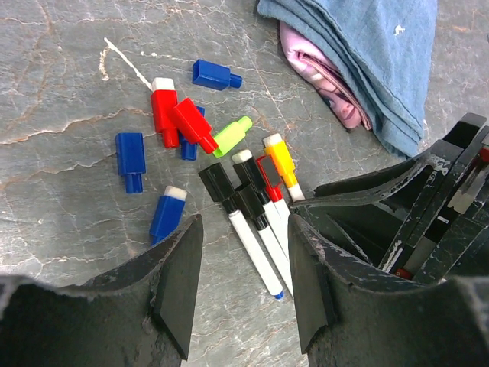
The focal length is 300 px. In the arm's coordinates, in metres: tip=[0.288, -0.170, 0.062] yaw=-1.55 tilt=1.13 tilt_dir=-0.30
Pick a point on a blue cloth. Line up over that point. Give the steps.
Blue cloth: at (383, 65)
Spot straight below the gripper: (200, 223)
Gap right in the picture: about 0.148 m
Gap up in the picture: about 0.134 m
Picture right, in the arm's axes = (cos(yaw), sin(yaw)) = (cos(-1.55), sin(-1.55)) = (0.021, -1.000)
Picture up, in the arm's axes = (-sin(yaw), cos(yaw)) = (1.000, 0.021)
Move = gap right * picture right + gap up * picture up = 0.148 * (0.021, -1.000) + 0.134 * (1.000, 0.021) = (0.137, -0.145) m
New position = tip + move = (0.288, -0.170) + (0.137, -0.145) = (0.425, -0.315) m
Distance to move = sqrt(0.137^2 + (-0.145)^2) = 0.199 m
Lined up to begin with (within 0.02 m)? 0.199 >= 0.02, so no
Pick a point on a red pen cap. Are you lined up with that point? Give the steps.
Red pen cap: at (265, 162)
Spot straight below the gripper: (200, 223)
Gap right in the picture: about 0.043 m
Gap up in the picture: about 0.042 m
Picture right, in the arm's axes = (cos(yaw), sin(yaw)) = (cos(-1.55), sin(-1.55)) = (0.021, -1.000)
Picture up, in the arm's axes = (-sin(yaw), cos(yaw)) = (1.000, 0.021)
Move = gap right * picture right + gap up * picture up = 0.043 * (0.021, -1.000) + 0.042 * (1.000, 0.021) = (0.043, -0.042) m
New position = tip + move = (0.288, -0.170) + (0.043, -0.042) = (0.331, -0.212) m
Distance to move = sqrt(0.043^2 + (-0.042)^2) = 0.060 m
Lined up (within 0.02 m)? 0.060 >= 0.02, so no
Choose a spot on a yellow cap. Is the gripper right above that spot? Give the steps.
Yellow cap: at (276, 148)
Spot straight below the gripper: (200, 223)
Gap right in the picture: about 0.052 m
Gap up in the picture: about 0.054 m
Picture right, in the arm's axes = (cos(yaw), sin(yaw)) = (cos(-1.55), sin(-1.55)) = (0.021, -1.000)
Picture up, in the arm's axes = (-sin(yaw), cos(yaw)) = (1.000, 0.021)
Move = gap right * picture right + gap up * picture up = 0.052 * (0.021, -1.000) + 0.054 * (1.000, 0.021) = (0.055, -0.051) m
New position = tip + move = (0.288, -0.170) + (0.055, -0.051) = (0.343, -0.221) m
Distance to move = sqrt(0.055^2 + (-0.051)^2) = 0.075 m
Lined up (within 0.02 m)? 0.075 >= 0.02, so no
